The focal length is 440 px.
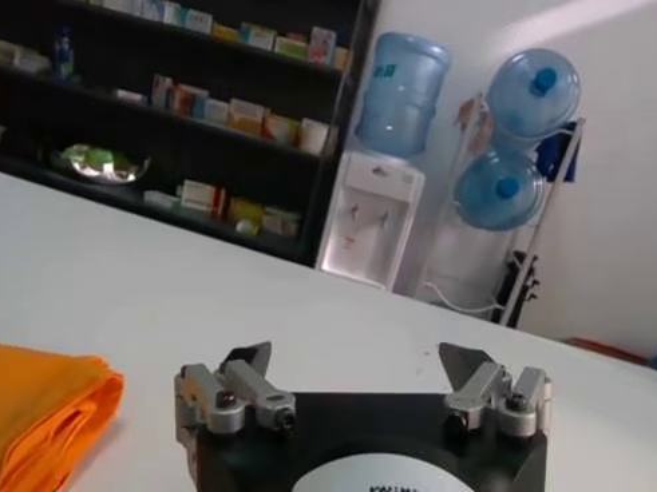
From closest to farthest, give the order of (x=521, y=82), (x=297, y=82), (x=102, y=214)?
(x=102, y=214) < (x=521, y=82) < (x=297, y=82)

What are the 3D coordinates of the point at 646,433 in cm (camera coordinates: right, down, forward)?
(33.2, 19.6, 44.7)

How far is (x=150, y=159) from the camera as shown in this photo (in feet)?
6.719

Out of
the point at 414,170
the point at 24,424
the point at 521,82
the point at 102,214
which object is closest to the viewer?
the point at 24,424

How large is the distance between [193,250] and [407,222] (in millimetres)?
1055

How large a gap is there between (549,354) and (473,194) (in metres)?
1.006

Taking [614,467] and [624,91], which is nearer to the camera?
[614,467]

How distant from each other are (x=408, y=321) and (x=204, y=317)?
257 mm

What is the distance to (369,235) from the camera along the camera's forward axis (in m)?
1.611

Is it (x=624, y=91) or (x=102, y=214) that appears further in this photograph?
(x=624, y=91)

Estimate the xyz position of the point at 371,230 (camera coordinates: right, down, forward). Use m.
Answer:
(0.157, -0.056, 1.603)

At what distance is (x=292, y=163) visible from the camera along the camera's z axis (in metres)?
1.918

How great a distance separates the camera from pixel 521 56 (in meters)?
1.357

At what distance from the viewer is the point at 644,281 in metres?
1.818

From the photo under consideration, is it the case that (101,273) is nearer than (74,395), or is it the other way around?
(74,395)

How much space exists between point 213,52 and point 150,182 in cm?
66.1

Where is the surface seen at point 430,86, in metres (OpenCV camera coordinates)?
(0.346, -0.543, 1.483)

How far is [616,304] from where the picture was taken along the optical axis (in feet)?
6.124

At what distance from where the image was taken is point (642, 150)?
1684 millimetres

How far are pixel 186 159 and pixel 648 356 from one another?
2.251 meters

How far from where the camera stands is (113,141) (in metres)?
2.059

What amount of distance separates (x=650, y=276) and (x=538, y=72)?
44.23 inches

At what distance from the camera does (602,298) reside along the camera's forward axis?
6.139 feet
